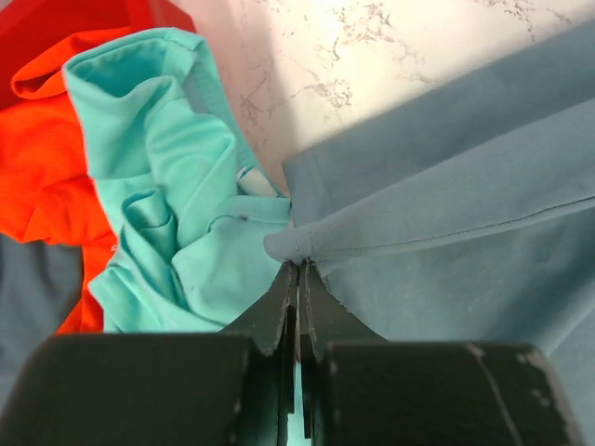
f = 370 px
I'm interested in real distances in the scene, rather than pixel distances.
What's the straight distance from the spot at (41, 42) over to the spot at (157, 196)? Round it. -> 15 centimeters
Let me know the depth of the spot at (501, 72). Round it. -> 21 centimeters
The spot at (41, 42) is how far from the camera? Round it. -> 25 centimeters
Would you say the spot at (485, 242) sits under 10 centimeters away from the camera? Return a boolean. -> False
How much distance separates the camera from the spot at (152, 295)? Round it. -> 19 centimeters
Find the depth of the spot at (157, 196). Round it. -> 20 centimeters
